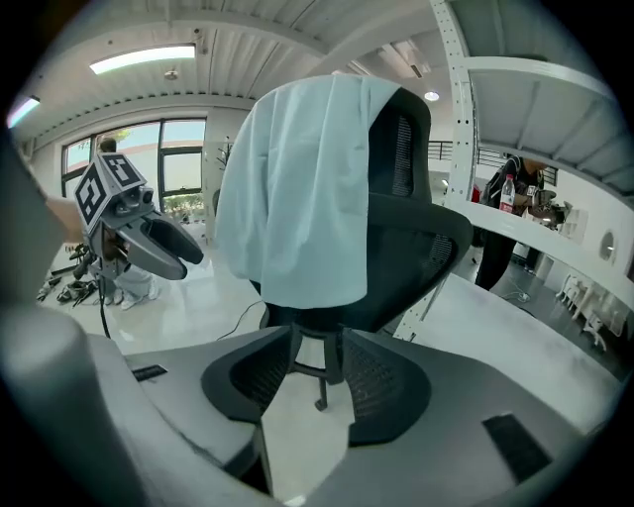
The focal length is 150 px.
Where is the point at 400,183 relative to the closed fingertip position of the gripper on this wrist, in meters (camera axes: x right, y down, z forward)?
(0.139, -0.161, 0.094)

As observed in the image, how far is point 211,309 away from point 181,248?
140.5 cm

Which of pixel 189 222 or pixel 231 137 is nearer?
pixel 231 137

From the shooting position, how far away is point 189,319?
1.071 m

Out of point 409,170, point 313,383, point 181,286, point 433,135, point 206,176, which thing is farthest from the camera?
point 433,135

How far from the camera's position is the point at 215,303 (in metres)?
1.302

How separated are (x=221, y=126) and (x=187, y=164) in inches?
39.32

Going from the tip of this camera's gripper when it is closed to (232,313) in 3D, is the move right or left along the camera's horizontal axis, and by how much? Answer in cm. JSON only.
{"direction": "left", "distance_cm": 74.1}

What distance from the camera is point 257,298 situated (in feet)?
4.592

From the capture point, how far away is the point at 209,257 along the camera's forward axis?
2.309 meters

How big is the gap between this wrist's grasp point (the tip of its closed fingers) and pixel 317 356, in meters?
0.417

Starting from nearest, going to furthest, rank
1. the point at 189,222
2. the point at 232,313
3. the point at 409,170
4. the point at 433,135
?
the point at 409,170 < the point at 232,313 < the point at 189,222 < the point at 433,135

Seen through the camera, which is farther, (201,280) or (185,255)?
(201,280)

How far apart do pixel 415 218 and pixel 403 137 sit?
0.124m

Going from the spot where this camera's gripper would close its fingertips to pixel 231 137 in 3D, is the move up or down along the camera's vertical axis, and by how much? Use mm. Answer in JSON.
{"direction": "up", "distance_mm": 2278}

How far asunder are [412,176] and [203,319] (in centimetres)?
163.4

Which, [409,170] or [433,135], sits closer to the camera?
[409,170]

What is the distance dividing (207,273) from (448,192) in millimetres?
2437

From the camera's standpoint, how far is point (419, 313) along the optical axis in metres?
0.406

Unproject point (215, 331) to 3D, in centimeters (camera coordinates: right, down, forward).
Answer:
(-81.0, 63.2, 100.2)

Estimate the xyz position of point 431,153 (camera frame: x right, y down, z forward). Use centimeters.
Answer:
(453.5, -389.8, 433.3)

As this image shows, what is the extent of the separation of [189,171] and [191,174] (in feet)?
0.245

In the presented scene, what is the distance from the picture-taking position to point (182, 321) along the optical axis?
1035 millimetres

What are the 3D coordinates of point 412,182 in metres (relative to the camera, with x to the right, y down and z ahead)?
(0.151, -0.110, 0.197)

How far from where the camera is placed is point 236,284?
160.5cm

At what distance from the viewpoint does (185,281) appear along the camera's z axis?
1.626 m

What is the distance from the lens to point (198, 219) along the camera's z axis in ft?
8.459
